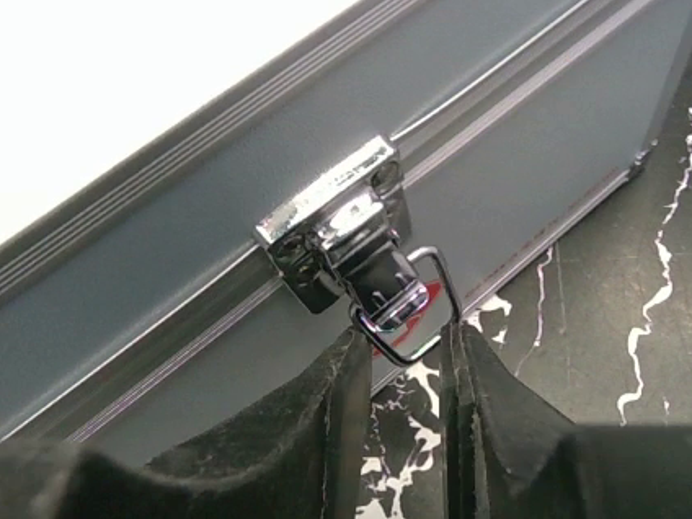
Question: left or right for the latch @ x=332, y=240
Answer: Left

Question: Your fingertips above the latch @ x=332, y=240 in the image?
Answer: No

